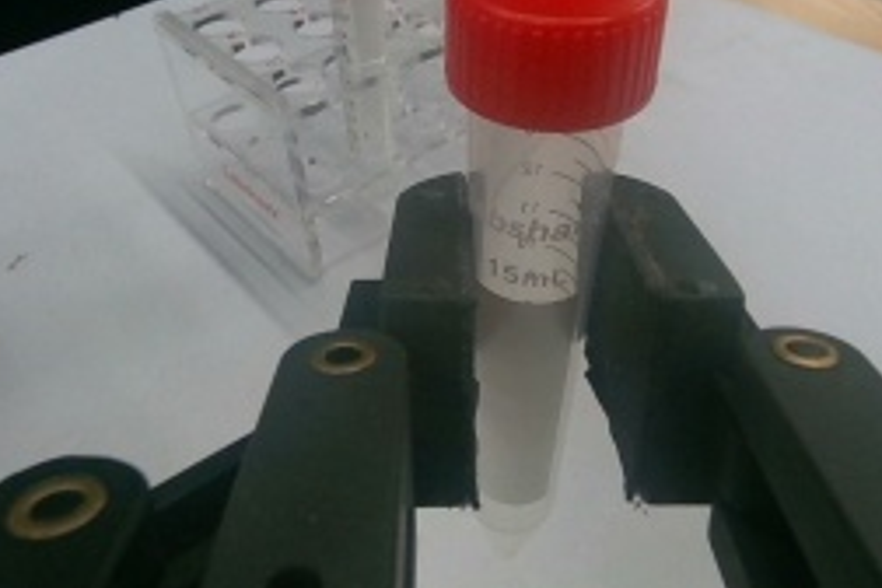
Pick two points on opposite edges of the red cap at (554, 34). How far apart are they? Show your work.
Actual span ≈ 1.9 cm
Edges: (446, 25), (659, 43)
Span in pixels = sqrt((659 - 446)^2 + (43 - 25)^2) = 214 px
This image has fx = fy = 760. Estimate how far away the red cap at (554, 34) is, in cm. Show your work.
Distance = focal length * actual span / span in pixels = 760 * 1.9 / 214 = 6.7 cm
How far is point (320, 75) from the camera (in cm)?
23.8
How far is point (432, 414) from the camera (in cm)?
8.0
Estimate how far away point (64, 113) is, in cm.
34.2
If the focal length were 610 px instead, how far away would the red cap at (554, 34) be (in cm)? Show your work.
Distance = focal length * actual span / span in pixels = 610 * 1.9 / 214 = 5.4 cm
